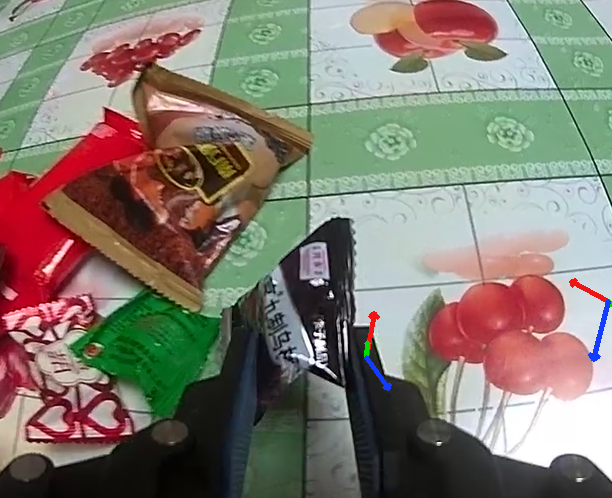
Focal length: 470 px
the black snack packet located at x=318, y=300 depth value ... 11 centimetres
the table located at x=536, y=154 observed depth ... 20 centimetres
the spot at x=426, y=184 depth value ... 20 centimetres
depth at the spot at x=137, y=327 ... 16 centimetres
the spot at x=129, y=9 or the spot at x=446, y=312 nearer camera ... the spot at x=446, y=312
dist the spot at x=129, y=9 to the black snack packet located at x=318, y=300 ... 35 centimetres
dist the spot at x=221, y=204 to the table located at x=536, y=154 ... 14 centimetres
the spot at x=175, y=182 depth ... 18 centimetres
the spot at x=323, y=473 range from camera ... 15 centimetres
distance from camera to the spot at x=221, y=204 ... 19 centimetres
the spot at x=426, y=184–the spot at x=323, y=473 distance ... 13 centimetres
